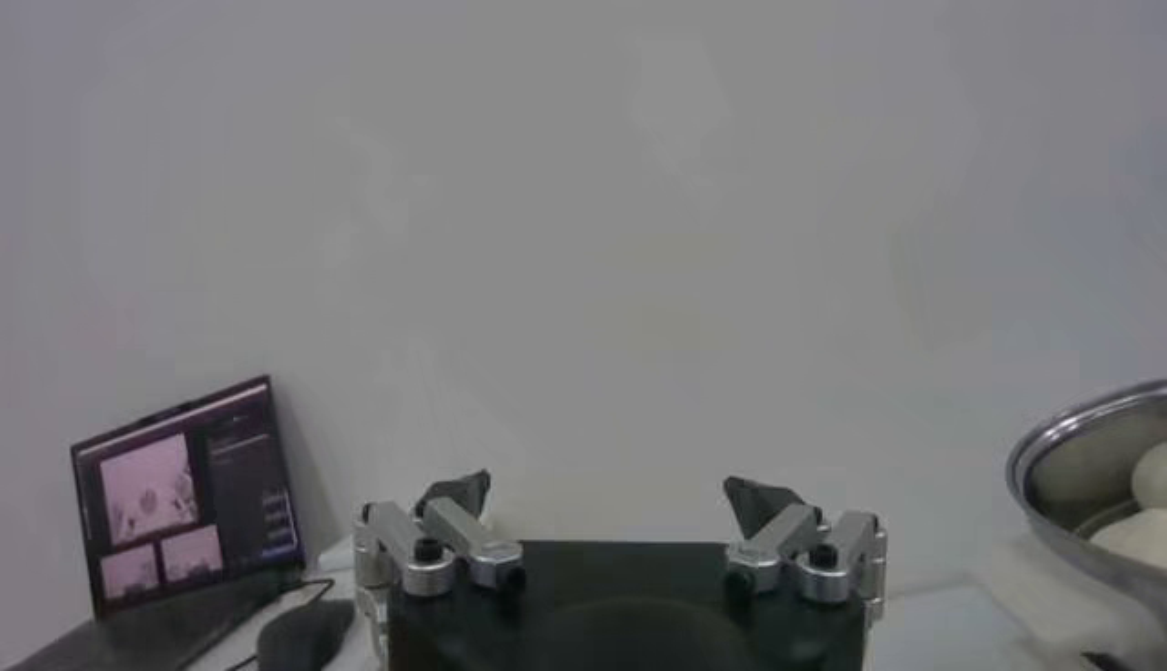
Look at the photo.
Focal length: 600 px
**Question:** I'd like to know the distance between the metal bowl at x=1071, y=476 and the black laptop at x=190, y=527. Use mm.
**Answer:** Around 941 millimetres.

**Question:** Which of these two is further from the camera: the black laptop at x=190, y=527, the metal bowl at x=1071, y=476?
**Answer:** The black laptop is the more distant one.

